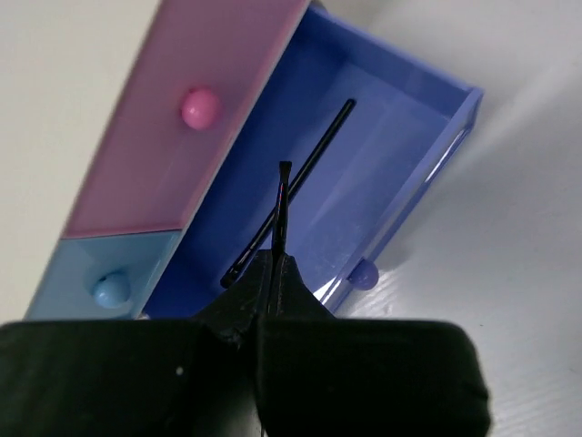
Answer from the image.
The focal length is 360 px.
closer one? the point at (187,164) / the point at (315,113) point at (187,164)
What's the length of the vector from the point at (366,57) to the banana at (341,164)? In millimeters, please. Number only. Not in the image.
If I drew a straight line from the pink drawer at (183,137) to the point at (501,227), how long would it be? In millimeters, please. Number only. 194
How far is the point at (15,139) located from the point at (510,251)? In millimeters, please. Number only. 274
